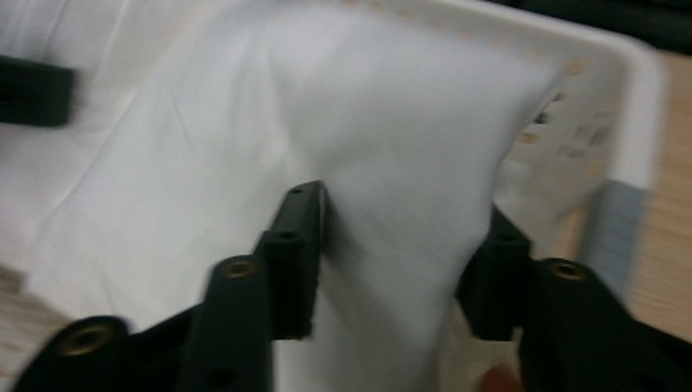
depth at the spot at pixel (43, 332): 18.1 centimeters
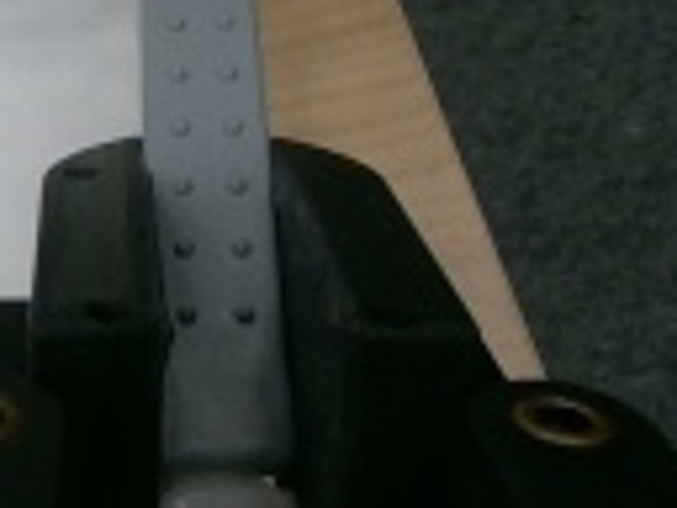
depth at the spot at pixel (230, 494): 8.2 centimeters
